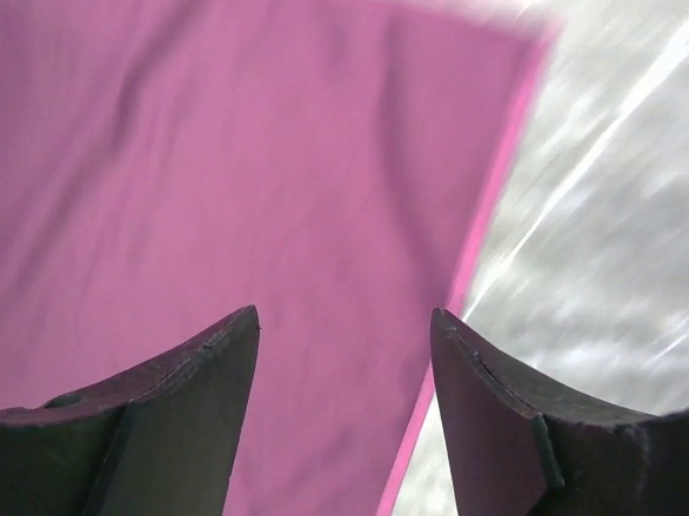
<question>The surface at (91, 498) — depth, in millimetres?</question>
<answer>Roughly 62 millimetres.</answer>
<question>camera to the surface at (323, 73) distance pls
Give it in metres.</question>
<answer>Roughly 0.266 metres.</answer>
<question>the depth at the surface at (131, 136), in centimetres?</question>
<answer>Roughly 30.1 centimetres.</answer>
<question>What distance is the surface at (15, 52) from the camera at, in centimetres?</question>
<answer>Roughly 31.3 centimetres.</answer>
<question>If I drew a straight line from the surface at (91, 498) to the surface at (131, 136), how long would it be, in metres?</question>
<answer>Roughly 0.283 metres.</answer>
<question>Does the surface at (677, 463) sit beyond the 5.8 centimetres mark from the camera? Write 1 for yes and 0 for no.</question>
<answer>0</answer>
